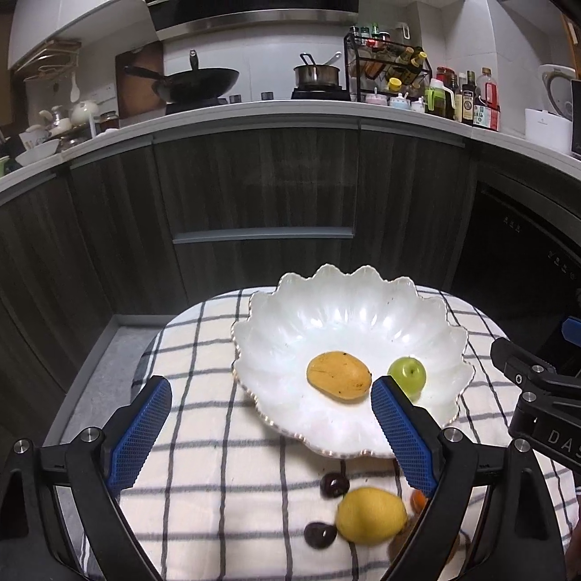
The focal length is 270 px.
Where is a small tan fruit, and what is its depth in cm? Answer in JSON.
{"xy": [337, 374], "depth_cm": 29.2}
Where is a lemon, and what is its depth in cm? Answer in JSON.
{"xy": [369, 515], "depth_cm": 15.7}
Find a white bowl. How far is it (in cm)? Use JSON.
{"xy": [375, 319], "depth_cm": 39.0}
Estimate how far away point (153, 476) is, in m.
0.231
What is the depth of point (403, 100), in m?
0.731
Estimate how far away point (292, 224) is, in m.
0.817
